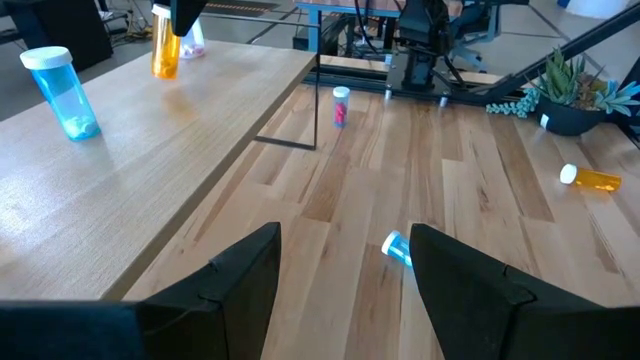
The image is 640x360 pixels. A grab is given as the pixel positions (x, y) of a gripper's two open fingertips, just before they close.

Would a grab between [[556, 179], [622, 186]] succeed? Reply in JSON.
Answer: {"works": true}

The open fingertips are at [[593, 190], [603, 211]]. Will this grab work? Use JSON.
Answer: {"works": false, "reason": "misses"}

